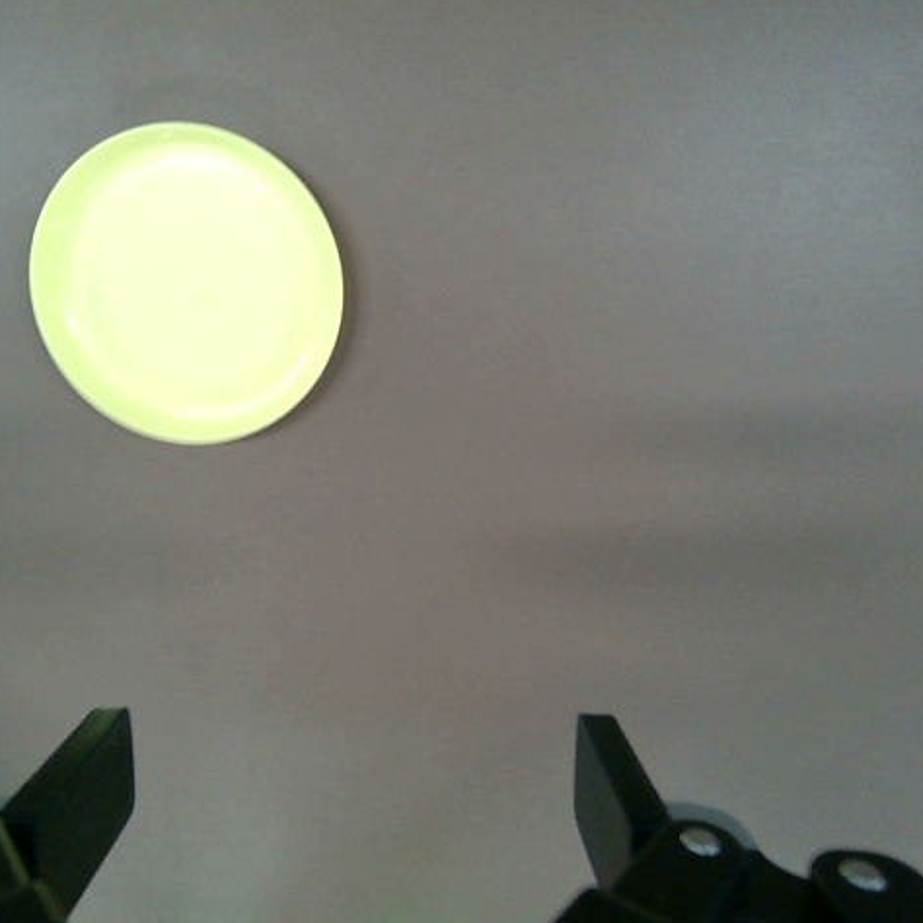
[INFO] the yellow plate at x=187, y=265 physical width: 18 cm
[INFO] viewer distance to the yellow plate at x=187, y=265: 45 cm
